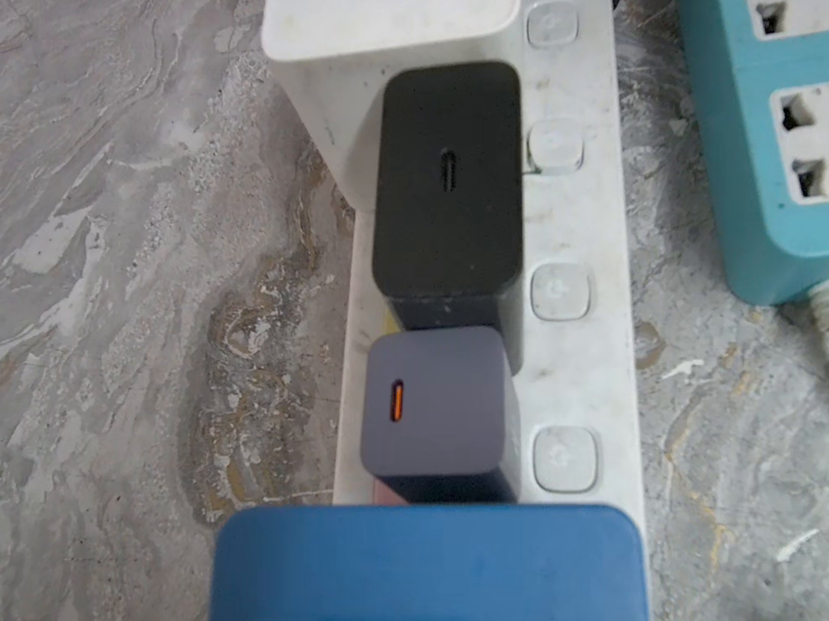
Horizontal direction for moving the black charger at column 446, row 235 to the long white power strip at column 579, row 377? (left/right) Right
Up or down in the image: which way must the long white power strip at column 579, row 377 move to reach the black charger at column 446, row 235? Up
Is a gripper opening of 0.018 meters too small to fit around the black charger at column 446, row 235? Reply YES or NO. YES
